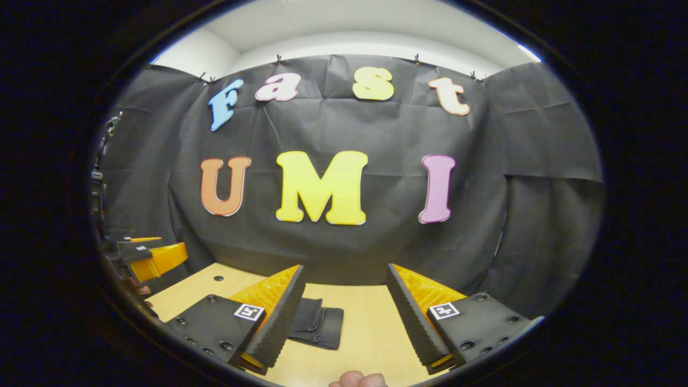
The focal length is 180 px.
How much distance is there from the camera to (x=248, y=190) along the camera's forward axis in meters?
0.68

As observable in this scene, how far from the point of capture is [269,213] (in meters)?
0.68

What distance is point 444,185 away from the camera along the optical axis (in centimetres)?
62.5

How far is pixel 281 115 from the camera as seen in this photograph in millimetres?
635

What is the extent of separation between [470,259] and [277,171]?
98.1cm

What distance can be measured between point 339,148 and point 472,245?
76.4cm

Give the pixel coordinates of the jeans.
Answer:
(316, 329)

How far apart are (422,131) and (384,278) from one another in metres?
0.75

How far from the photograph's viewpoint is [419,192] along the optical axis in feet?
2.09

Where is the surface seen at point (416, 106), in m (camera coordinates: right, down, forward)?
(0.323, -0.468, 0.633)

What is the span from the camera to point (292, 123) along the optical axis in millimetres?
644

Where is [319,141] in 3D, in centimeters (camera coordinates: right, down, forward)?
(-10.1, -26.0, 65.6)

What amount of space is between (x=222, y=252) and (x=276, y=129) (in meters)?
0.76

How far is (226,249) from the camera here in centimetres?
70.7

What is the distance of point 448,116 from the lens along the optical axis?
621 mm
